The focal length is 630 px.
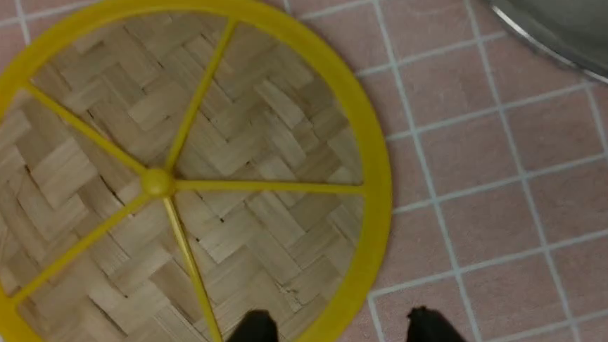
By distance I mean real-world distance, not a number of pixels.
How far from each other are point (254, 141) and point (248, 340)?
21.7 cm

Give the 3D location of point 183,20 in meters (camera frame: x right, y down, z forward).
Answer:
(-0.062, -0.077, 0.333)

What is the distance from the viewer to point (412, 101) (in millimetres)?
336

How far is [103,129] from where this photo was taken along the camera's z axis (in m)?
0.319

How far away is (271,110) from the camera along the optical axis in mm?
318

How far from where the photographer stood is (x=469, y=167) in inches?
12.97

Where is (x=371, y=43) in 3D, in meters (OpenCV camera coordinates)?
(0.036, -0.068, 0.342)

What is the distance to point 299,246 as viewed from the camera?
1.009 ft

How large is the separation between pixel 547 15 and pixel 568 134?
2.51 inches

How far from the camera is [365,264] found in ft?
1.014

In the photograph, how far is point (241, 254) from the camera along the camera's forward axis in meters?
0.305

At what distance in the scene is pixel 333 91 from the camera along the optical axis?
0.322m

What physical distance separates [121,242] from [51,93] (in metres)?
0.086

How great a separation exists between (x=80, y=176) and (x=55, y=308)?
0.213 feet

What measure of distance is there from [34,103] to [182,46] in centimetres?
8.0

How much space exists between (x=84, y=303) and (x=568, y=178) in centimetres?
25.1

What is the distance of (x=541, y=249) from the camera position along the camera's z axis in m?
0.322

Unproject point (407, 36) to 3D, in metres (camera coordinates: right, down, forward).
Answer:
(0.056, -0.072, 0.342)
